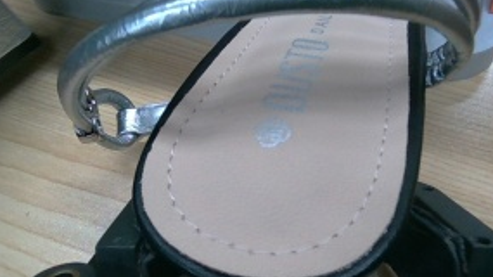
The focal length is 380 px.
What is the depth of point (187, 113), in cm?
7.2
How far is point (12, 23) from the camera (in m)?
0.17
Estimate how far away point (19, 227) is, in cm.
13.0
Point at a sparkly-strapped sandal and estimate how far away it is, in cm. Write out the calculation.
Location: (275, 175)
Opposite edges: (82, 43), (415, 177)
Span in pixels = √((415 - 82)² + (177 - 43)²) = 359 px
Actual span ≈ 5.7 cm
Distance from the camera = focal length × actual span / span in pixels = 380 × 5.7 / 359 = 6.0 cm
